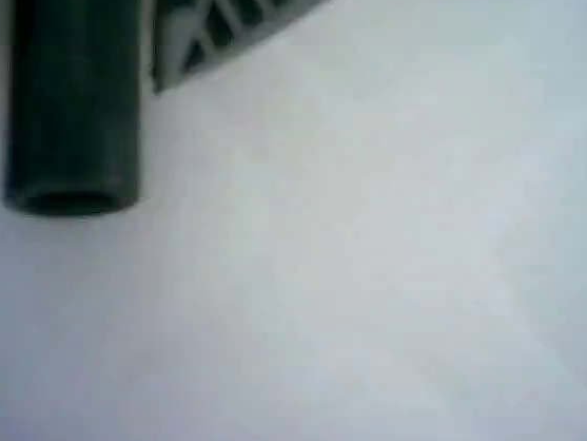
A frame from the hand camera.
Quick one: depth of the spot at pixel [247, 272]? Tell me briefly.
=> Somewhere near 7.4 in.
Tell me the distance from the viewpoint to the spot at pixel [552, 414]. Answer in a sentence.
=> The spot at pixel [552, 414] sits about 7.6 in away.
How distant is the spot at pixel [246, 89] from the white paper near [386, 294]? Answer in a sentence.
=> I'd say 3.7 in.
Estimate depth: the white paper near [386, 294]. Tell me briefly.
=> 7.4 in, roughly.
If I'm looking through this camera, how far away is the spot at pixel [124, 236]? Answer in a sentence.
=> The camera is 7.3 in from the spot at pixel [124, 236].
